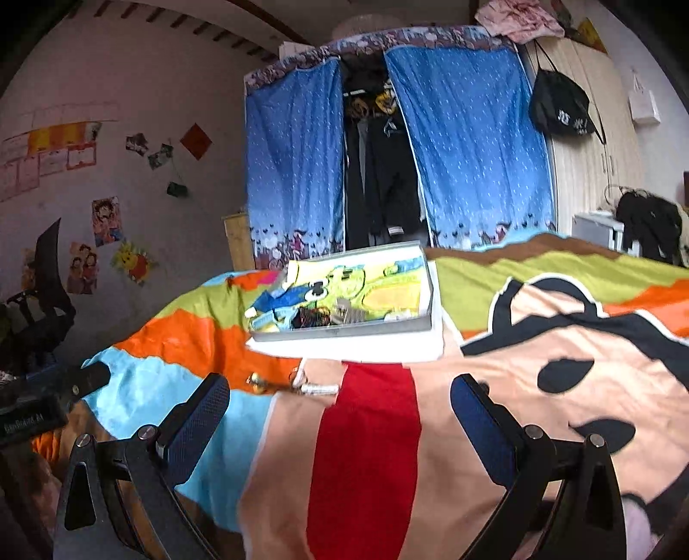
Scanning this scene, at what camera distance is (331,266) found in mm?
659

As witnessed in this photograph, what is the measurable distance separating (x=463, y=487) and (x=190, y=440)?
0.230 m

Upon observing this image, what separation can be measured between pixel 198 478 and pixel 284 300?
44.3 centimetres

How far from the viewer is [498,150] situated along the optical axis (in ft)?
2.955

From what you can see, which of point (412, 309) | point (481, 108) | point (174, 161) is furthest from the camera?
point (174, 161)

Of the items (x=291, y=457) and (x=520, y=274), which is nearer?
(x=291, y=457)

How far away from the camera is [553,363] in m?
0.273

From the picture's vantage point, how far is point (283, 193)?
1374mm

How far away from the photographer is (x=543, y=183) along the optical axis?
84.1 centimetres

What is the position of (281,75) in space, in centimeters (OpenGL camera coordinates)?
(-33.4, 128.3, -107.9)

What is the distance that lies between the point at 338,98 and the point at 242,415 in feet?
4.507

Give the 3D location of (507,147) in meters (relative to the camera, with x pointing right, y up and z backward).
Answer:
(0.753, 0.685, -0.863)

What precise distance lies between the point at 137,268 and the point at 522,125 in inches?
106.15

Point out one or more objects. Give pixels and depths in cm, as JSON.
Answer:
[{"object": "tray", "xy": [345, 332], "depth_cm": 44.4}]

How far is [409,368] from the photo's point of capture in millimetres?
382

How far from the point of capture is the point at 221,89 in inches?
84.75

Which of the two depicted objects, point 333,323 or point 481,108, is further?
point 481,108

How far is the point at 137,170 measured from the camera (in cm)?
153.4
